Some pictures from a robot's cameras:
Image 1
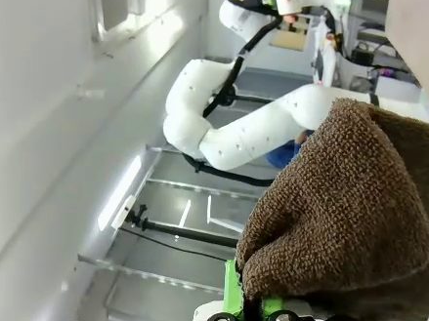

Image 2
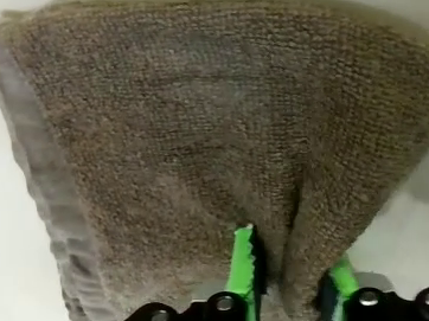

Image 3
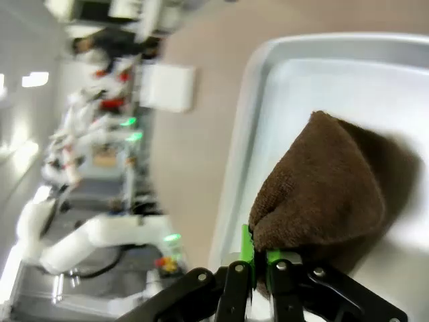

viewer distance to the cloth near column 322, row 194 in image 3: 0.103 meters
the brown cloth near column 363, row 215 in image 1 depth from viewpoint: 0.100 meters
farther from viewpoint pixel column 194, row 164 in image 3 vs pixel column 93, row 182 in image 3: pixel column 93, row 182 in image 3
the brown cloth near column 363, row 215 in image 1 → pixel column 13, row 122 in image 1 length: 2.164 meters
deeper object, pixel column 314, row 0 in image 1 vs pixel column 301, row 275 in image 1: pixel column 314, row 0 in image 1
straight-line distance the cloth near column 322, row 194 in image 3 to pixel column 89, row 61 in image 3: 5.903 meters
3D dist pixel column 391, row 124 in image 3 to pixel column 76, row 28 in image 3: 5.895 meters
